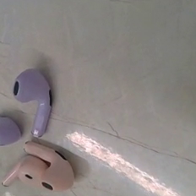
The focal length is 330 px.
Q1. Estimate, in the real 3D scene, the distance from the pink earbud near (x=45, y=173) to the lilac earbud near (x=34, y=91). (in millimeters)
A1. 39

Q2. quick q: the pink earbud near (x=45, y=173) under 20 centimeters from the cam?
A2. Yes

